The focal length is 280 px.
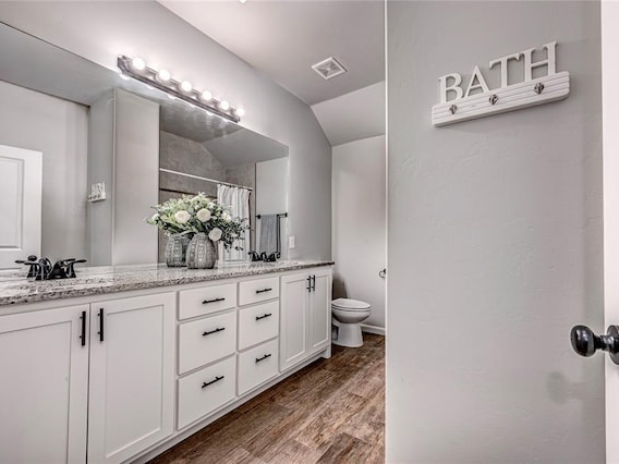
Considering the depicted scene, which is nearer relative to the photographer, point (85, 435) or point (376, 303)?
point (85, 435)

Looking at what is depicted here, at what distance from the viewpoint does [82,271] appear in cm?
160

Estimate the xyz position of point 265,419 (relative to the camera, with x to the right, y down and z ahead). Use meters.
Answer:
(-0.25, 1.08, 1.61)

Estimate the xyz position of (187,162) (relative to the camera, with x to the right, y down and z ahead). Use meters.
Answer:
(-0.92, -0.53, 2.17)

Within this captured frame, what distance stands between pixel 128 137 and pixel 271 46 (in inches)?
50.5

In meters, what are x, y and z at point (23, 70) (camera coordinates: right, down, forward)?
(-1.41, -0.80, 1.46)

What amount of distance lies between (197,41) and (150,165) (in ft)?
3.28

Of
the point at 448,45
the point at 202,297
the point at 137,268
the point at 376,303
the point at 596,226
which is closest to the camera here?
the point at 596,226

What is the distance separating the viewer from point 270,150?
2.71 m

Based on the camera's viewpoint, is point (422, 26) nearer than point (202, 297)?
Yes

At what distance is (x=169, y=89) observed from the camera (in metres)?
1.95

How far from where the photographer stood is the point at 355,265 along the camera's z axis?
3304 mm

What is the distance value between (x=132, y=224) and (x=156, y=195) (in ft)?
0.83

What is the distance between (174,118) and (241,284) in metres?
1.32

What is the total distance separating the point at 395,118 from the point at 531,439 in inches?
42.9

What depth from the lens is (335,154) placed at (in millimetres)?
3487

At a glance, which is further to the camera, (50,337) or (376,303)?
(376,303)

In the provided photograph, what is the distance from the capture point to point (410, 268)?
0.97 m

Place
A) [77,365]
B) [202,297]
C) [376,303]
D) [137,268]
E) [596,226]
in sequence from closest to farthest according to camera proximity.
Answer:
[596,226]
[77,365]
[202,297]
[137,268]
[376,303]

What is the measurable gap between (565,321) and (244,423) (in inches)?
63.3

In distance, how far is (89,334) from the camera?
3.65ft

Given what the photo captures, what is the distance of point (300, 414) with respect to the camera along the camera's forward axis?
1658 mm

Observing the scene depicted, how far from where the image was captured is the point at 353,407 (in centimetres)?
171
